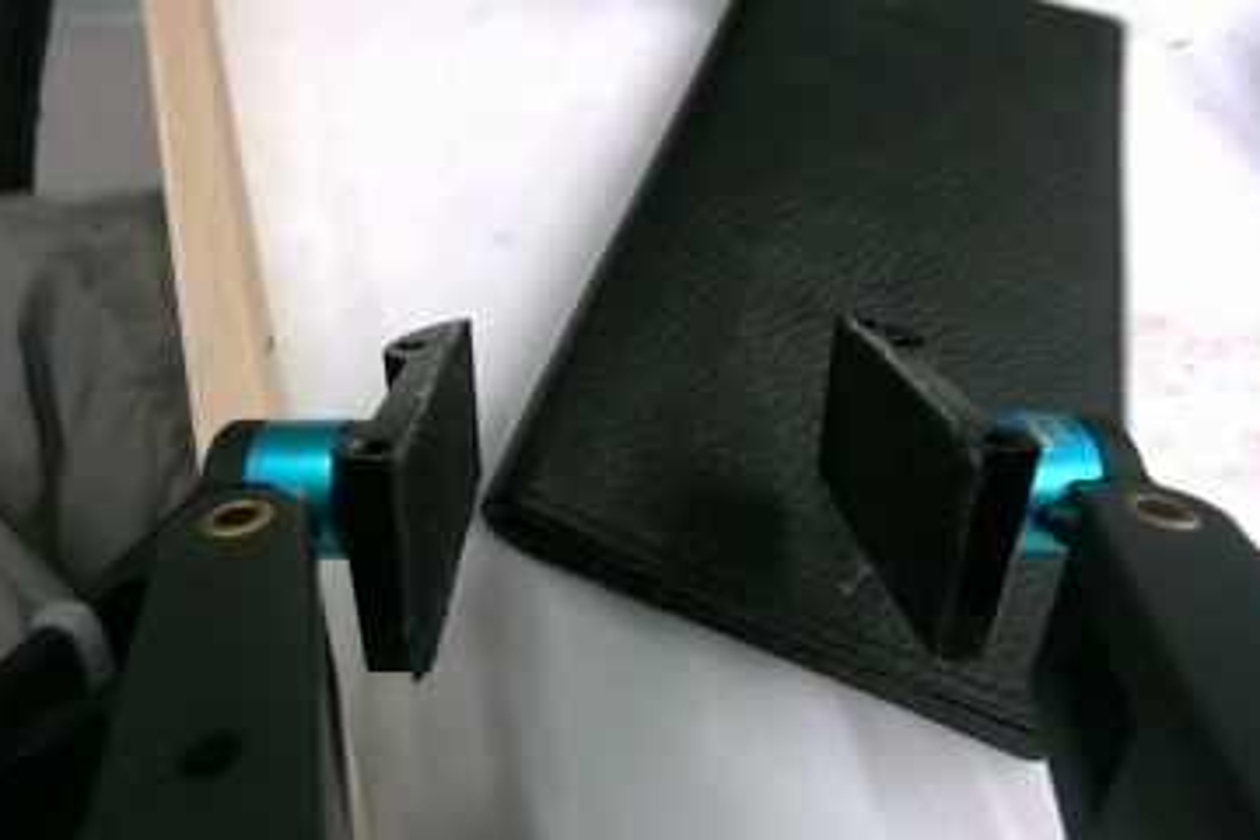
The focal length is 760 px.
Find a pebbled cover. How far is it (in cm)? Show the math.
Pixel: (880, 229)
Edges: (634, 210), (1122, 412)
Size in pixels = √((1122 − 634)² + (412 − 210)²) = 528 px
Actual size ≈ 9.7 cm
Distance from the camera = focal length × actual size / size in pixels = 760 × 9.7 / 528 = 14.0 cm
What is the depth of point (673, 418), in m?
0.126
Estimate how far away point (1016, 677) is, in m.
0.107
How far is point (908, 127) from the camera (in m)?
0.171
